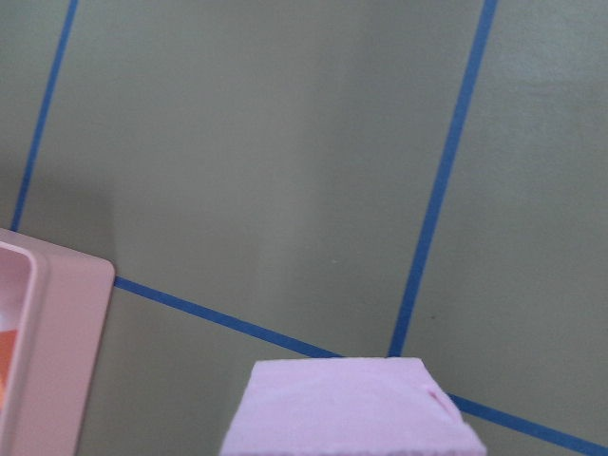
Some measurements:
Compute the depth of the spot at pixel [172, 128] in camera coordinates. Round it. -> 45 centimetres
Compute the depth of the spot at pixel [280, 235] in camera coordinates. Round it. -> 41 centimetres
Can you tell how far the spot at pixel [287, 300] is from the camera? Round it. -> 40 centimetres
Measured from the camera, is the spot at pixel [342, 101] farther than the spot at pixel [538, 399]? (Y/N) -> Y
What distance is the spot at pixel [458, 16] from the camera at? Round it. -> 38 centimetres
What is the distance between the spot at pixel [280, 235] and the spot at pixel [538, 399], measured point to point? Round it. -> 25 centimetres
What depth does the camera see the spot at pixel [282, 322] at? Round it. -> 40 centimetres
